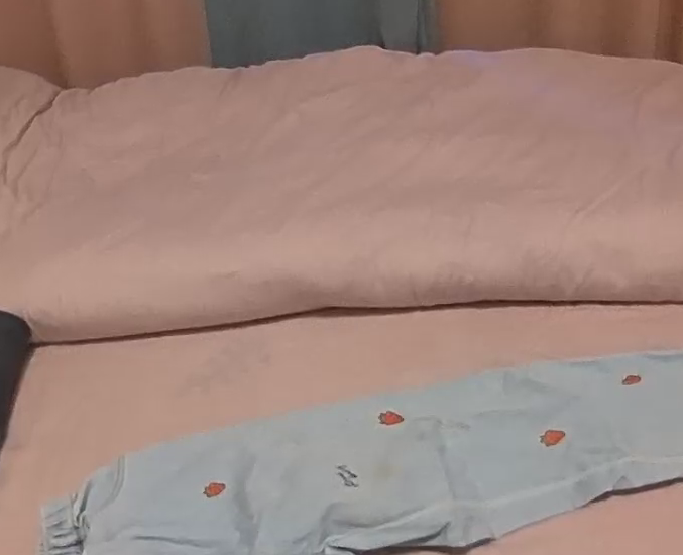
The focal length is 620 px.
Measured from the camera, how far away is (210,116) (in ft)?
3.560

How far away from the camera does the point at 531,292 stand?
0.653m

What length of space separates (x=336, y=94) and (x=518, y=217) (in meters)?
0.528

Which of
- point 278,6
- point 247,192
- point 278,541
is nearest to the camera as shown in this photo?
point 278,541

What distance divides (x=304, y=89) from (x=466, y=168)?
0.439m

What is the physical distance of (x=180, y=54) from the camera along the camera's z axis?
138.8 cm

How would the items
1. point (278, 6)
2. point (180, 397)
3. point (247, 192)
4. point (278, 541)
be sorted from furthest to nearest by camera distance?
1. point (278, 6)
2. point (247, 192)
3. point (180, 397)
4. point (278, 541)

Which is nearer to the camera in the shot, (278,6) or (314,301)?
(314,301)

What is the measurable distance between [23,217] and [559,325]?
30.27 inches

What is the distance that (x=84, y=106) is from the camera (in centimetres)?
120.7

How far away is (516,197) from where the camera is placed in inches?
28.27

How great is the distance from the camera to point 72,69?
1387 millimetres

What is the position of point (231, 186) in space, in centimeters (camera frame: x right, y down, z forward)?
(-14.8, -12.7, 83.7)

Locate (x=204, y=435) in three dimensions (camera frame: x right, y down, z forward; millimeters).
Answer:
(-123, 136, 533)

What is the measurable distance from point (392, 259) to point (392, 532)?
31.5 cm

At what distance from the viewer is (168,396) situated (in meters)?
0.611

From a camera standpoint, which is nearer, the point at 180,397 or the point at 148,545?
the point at 148,545

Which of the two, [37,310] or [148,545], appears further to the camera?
[37,310]

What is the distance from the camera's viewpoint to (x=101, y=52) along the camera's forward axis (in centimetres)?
137.4

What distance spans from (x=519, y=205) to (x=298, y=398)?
0.334 m

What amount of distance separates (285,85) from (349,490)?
2.902 feet

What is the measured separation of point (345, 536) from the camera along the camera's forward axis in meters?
0.414

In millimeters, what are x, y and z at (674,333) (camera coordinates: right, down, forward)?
(354, 47, 602)
